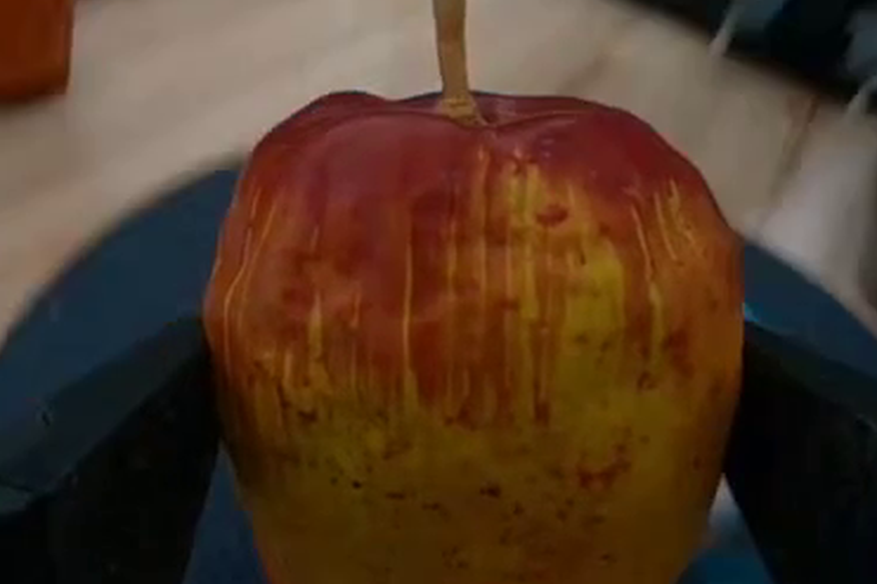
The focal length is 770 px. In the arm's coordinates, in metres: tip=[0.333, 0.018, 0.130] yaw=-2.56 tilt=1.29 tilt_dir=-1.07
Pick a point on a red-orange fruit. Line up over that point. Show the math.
Red-orange fruit: at (476, 360)
Where the gripper would land: (479, 357)
Error right in the picture ~ -0.008 m
Error up in the picture ~ -0.022 m
Picture right, in the arm's axes = (cos(yaw), sin(yaw)) = (cos(-2.56), sin(-2.56)) = (-0.836, -0.549)
Picture up, in the arm's axes = (-sin(yaw), cos(yaw)) = (0.549, -0.836)
Move = error right * picture right + error up * picture up = -0.008 * (-0.836, -0.549) + (-0.022) * (0.549, -0.836) = (-0.005, 0.023) m
Goal = tip + move = (0.333, 0.018) + (-0.005, 0.023) = (0.328, 0.041) m
Length of the move = sqrt((-0.005)**2 + 0.023**2) = 0.024 m
Lined up to begin with (within 0.02 m)? 0.024 >= 0.02, so no
